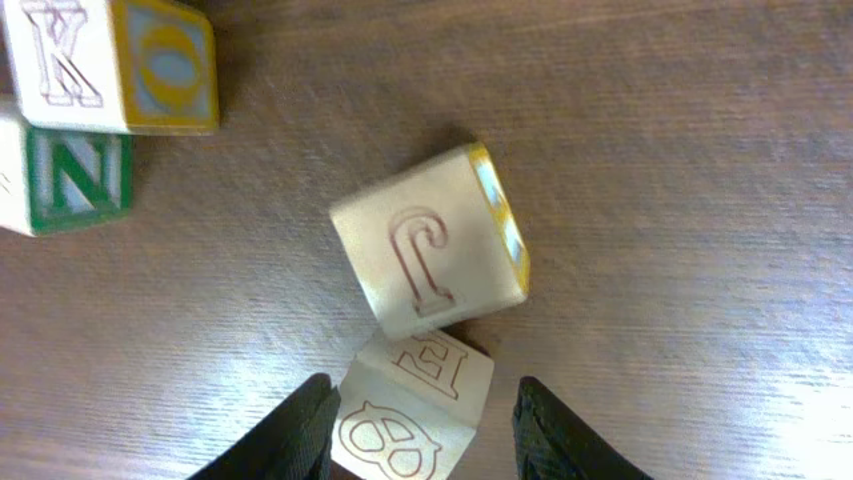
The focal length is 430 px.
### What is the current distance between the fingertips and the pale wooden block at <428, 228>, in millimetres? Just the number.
39

